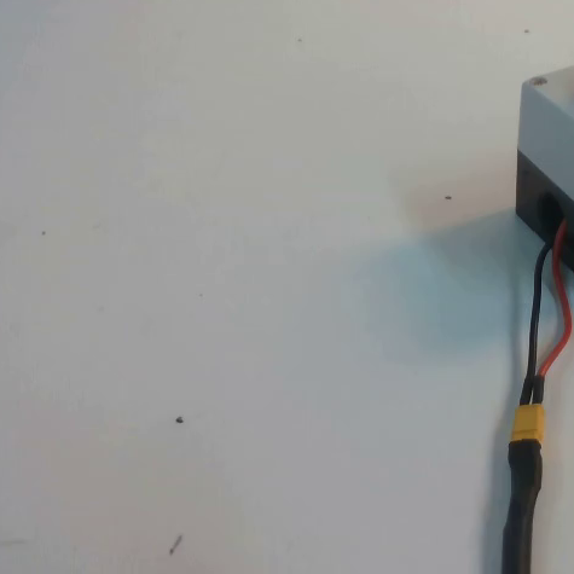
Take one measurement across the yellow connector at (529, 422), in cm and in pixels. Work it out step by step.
Real span ≈ 1.0 cm
Edge pixels: (514, 422), (544, 423)
Apparent span = sqrt((544 - 514)^2 + (423 - 422)^2) = 30 px
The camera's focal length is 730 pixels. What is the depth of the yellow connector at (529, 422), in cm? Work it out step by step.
Depth = focal length * real span / apparent span = 730 * 1.0 / 30 = 24.3 cm
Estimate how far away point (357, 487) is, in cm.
25.4
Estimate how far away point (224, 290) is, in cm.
34.0
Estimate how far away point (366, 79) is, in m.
0.474
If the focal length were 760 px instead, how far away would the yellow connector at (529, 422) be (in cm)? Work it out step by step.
Depth = focal length * real span / apparent span = 760 * 1.0 / 30 = 25.3 cm
